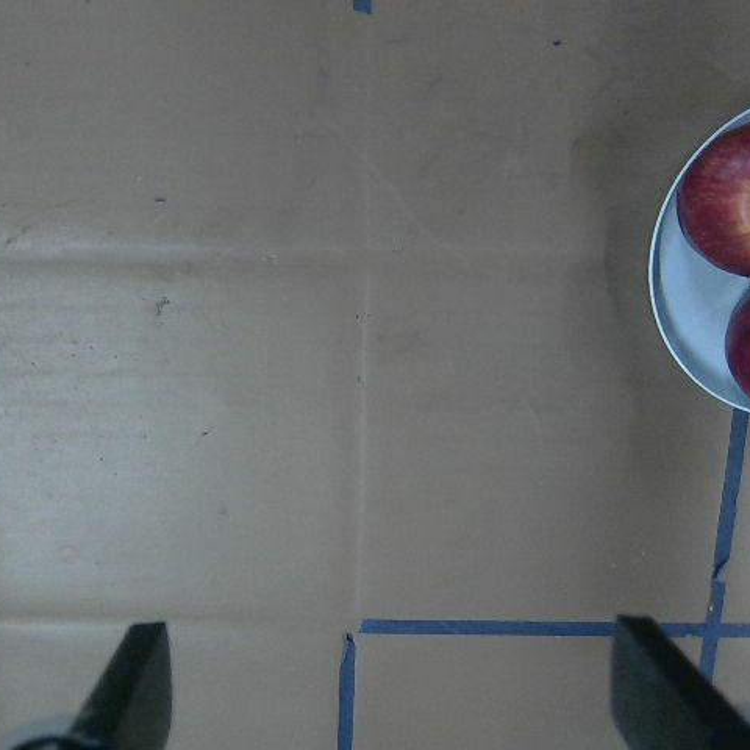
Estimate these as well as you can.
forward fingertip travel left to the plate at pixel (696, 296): 26.7 cm.
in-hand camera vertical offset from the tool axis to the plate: Up by 8.0 cm.
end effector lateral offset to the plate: Right by 19.8 cm.
